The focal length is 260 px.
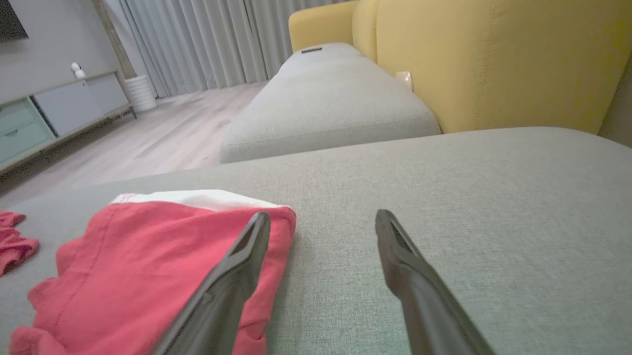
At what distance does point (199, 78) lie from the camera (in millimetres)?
3725

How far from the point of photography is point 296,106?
724 mm

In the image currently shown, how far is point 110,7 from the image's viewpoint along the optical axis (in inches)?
119.44

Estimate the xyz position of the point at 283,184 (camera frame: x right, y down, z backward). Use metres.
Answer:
(-0.041, 0.009, -0.326)

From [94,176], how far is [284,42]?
2.77 metres

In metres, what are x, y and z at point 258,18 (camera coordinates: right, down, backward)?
(-0.710, -1.978, -3.385)

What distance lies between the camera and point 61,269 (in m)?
0.18

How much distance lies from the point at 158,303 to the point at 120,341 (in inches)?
1.01

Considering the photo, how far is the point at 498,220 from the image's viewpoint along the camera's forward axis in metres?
0.22

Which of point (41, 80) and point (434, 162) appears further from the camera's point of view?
point (41, 80)

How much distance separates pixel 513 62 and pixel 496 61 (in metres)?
0.03

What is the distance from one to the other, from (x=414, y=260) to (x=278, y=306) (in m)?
0.13

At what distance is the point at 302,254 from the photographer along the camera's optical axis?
0.22 metres

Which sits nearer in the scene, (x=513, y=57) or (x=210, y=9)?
(x=513, y=57)

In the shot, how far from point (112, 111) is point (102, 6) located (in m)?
1.25

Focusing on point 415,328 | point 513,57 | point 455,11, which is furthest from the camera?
point 455,11

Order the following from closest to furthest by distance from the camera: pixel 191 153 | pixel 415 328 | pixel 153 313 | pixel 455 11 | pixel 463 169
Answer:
pixel 415 328, pixel 153 313, pixel 463 169, pixel 455 11, pixel 191 153

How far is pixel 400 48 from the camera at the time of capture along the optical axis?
1.00 meters

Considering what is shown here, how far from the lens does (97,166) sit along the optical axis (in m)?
1.72

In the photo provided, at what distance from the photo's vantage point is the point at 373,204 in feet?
0.86

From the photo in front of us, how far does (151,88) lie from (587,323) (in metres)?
3.92

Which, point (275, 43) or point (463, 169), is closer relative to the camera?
point (463, 169)

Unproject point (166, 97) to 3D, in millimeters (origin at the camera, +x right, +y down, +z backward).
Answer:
(-2096, -1114, -3748)
